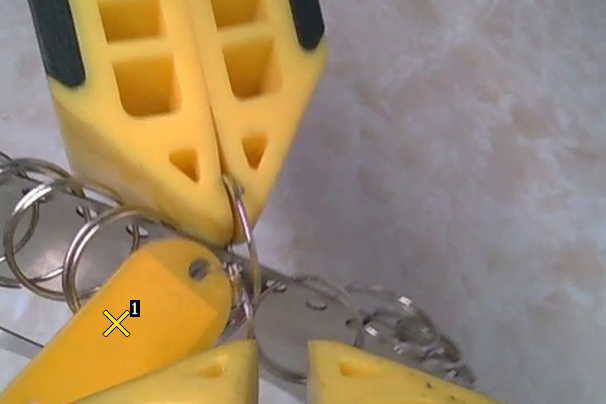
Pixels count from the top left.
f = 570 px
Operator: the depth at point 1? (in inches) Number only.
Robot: 3.7
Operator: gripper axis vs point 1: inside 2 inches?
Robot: yes
